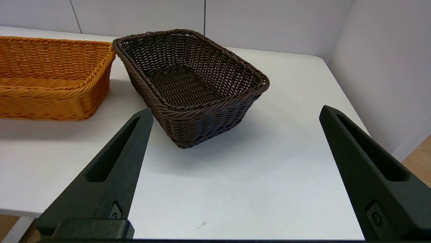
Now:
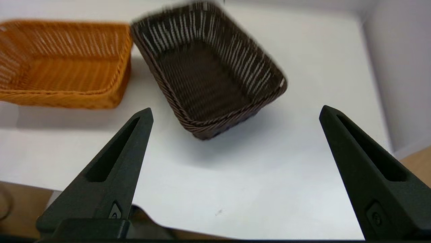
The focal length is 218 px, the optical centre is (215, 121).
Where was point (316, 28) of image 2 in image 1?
[288, 64]
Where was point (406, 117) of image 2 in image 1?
[390, 119]
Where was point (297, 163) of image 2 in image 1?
[291, 168]
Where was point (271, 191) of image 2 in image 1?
[266, 198]
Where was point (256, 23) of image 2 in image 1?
hidden
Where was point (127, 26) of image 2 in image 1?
[110, 43]
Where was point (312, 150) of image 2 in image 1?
[304, 156]
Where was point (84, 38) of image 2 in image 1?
[63, 55]
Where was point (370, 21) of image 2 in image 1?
[332, 59]
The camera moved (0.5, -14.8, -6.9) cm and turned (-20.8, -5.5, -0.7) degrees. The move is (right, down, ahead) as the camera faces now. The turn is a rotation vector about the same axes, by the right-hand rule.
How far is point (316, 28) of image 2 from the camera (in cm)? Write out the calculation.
Same point in image 1: (288, 64)
Lens distortion: small
Without the rotation = (288, 64) rotated by (20.8, 5.5, 0.7) degrees = (331, -38)
Parallax in y = -38 - 28 = -66 px
Pixels from centre = -38 - 121 = -159 px
Depth = (focal length * move down - pixels from centre * move ahead) / parallax = (218 * (-14.8) - (-159) * (-6.9)) / (-66) = (-3226.4 - 1097.1) / (-66) = -4323.5 / (-66) = 65.5 cm
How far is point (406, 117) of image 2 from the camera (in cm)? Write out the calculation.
Same point in image 1: (390, 119)
Lens distortion: small
Without the rotation = (390, 119) rotated by (20.8, 5.5, 0.7) degrees = (444, 34)
Parallax in y = 34 - 117 = -83 px
Pixels from centre = 34 - 121 = -87 px
Depth = (focal length * move down - pixels from centre * move ahead) / parallax = (218 * (-14.8) - (-87) * (-6.9)) / (-83) = (-3226.4 - 600.3) / (-83) = -3826.7 / (-83) = 46.1 cm
